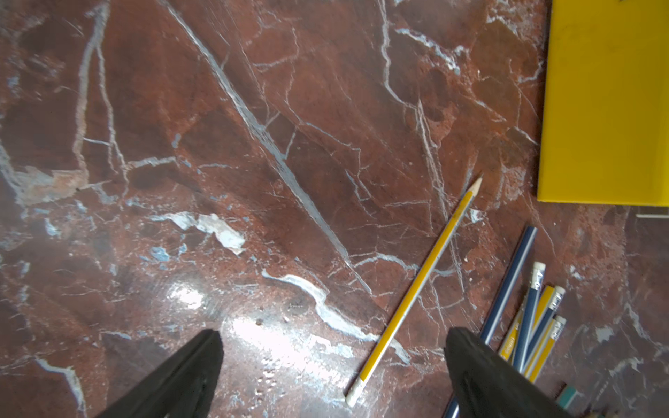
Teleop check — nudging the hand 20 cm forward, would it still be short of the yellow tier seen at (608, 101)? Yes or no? no
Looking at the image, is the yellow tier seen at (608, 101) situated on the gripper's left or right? right
